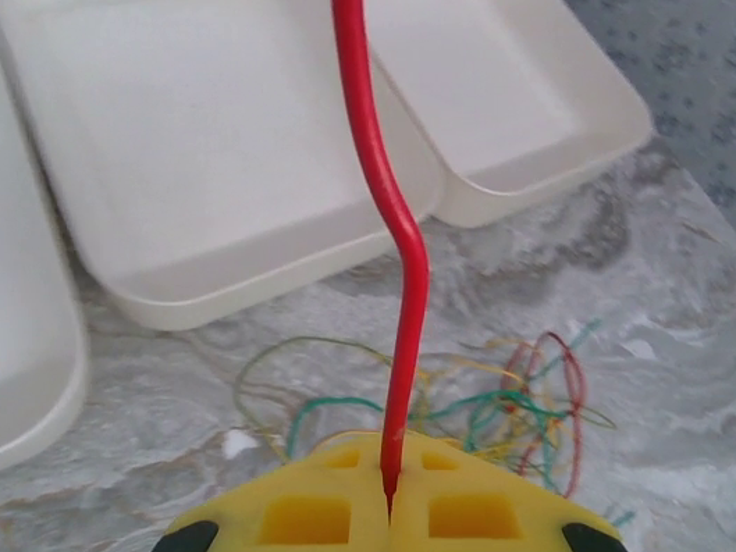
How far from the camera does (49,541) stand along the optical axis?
317 mm

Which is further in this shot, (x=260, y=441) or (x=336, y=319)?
(x=336, y=319)

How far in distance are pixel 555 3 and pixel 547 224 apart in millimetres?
242

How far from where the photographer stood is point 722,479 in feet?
1.509

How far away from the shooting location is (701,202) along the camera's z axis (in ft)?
1.999

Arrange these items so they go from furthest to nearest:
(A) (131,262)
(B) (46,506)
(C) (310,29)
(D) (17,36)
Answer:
(C) (310,29)
(D) (17,36)
(A) (131,262)
(B) (46,506)

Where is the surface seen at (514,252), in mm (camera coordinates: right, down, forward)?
(135, -22, 501)

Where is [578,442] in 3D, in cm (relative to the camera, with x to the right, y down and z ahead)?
(16.8, 13.3, 43.3)

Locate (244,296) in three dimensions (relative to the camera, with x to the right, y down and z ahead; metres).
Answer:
(-0.082, 0.014, 0.363)

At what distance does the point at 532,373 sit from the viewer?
1.482 feet

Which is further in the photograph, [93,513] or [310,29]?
[310,29]

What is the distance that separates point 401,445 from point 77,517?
0.323 m

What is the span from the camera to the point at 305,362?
40.3 centimetres

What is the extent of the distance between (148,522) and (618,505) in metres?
0.342

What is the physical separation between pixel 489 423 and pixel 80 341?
29.0 cm

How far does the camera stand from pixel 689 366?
50.2cm

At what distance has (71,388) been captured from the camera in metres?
0.284

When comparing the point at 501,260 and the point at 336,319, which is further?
the point at 501,260

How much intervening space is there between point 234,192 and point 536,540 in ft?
1.353

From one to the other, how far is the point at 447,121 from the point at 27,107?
0.359 meters

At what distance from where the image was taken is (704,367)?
19.95 inches

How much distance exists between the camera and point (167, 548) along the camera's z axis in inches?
2.37

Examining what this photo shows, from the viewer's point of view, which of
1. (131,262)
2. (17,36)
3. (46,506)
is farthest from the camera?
(17,36)
